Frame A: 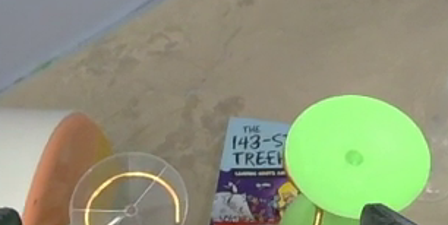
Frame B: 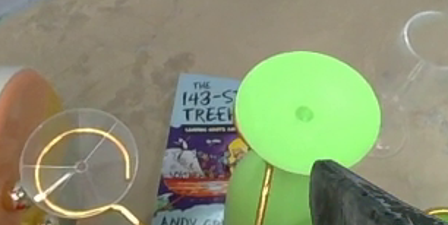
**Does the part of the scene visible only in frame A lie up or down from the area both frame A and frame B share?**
up

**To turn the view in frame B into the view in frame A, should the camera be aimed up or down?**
up

